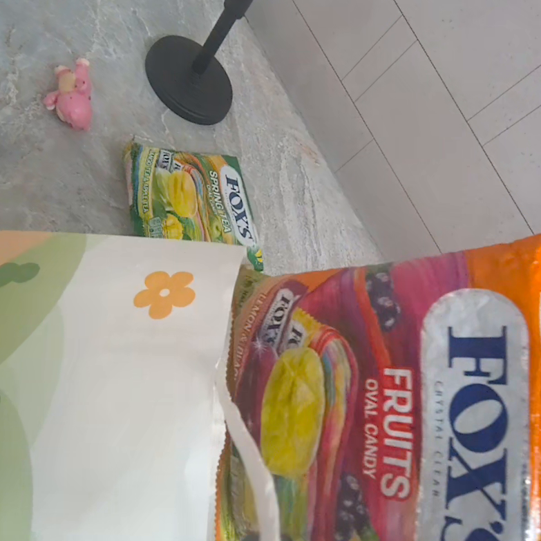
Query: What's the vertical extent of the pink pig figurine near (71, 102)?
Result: 0.040 m
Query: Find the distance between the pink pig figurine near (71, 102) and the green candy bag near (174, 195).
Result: 0.128 m
